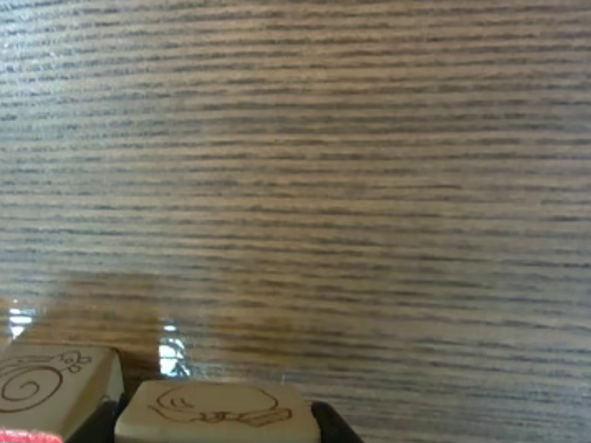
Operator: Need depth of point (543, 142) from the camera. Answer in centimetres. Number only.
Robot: 10.5
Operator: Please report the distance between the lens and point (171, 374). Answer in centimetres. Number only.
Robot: 12.5
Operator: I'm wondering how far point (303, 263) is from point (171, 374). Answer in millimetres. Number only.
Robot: 43
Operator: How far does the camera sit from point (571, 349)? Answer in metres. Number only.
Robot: 0.118
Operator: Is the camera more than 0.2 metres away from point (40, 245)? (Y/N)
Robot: N
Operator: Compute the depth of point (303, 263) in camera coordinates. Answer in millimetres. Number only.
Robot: 114
